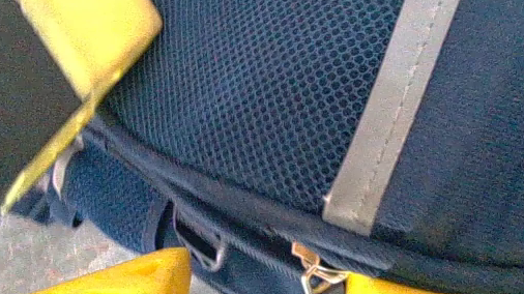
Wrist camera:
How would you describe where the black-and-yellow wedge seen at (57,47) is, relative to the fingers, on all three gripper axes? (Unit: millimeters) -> left by 49 mm; up by 46 mm; forward by 22 mm
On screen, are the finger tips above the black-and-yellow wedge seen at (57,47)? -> no
